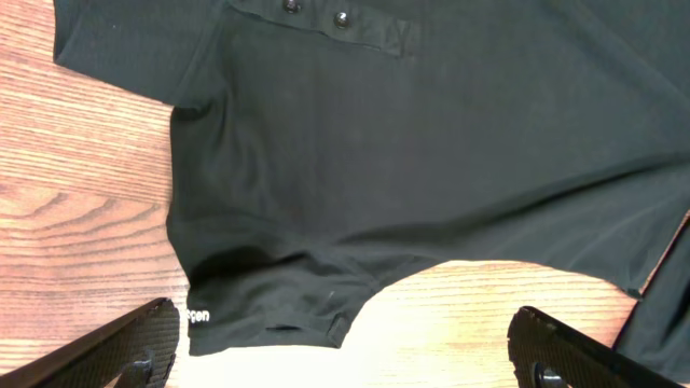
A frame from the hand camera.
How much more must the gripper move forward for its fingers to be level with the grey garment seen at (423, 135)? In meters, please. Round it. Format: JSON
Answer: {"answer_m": 0.22}
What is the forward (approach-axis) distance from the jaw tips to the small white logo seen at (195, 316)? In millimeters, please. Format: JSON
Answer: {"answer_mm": 148}
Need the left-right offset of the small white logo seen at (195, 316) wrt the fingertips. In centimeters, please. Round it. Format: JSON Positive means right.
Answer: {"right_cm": -13}
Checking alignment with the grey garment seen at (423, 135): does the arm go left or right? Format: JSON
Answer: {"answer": "right"}
